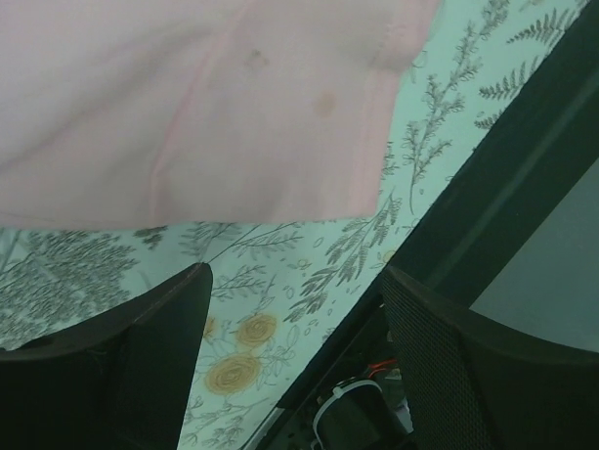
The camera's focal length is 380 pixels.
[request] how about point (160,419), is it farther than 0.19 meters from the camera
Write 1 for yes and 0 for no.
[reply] 0
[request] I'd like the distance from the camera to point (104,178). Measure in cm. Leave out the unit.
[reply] 17
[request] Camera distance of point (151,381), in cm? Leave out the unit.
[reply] 9
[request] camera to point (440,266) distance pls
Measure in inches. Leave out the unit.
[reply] 12
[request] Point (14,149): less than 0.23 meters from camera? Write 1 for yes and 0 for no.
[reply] 1
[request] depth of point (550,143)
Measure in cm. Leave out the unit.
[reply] 28
